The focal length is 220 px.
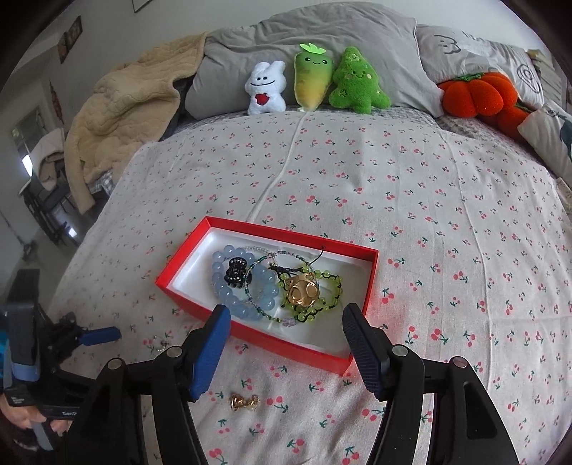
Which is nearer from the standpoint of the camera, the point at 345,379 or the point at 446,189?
the point at 345,379

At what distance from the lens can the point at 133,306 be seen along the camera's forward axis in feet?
0.735

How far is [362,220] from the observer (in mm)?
243

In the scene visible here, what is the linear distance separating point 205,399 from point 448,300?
0.249m

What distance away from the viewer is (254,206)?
296 mm

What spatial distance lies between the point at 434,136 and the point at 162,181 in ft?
1.954

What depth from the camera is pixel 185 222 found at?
310mm

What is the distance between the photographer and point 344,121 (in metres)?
0.363

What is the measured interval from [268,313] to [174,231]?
219 mm

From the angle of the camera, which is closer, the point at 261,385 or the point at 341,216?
the point at 261,385

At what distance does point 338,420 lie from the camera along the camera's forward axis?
13.2 cm

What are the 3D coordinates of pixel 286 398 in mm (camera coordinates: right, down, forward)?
(0, 119, 150)

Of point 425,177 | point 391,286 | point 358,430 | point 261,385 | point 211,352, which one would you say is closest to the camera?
point 211,352

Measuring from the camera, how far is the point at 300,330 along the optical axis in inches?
6.13

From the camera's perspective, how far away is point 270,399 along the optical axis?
151 millimetres

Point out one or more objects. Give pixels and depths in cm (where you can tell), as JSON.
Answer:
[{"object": "pale blue bead bracelet", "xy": [226, 291]}, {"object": "black hair clip", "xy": [234, 274], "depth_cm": 18.1}, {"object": "orange pumpkin cushion", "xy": [476, 93]}, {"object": "beige blanket", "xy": [118, 118]}, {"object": "red box", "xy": [200, 299]}]

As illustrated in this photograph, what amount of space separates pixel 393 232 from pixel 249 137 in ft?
1.103

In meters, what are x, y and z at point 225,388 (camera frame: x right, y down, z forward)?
(-0.054, 0.122, 0.164)
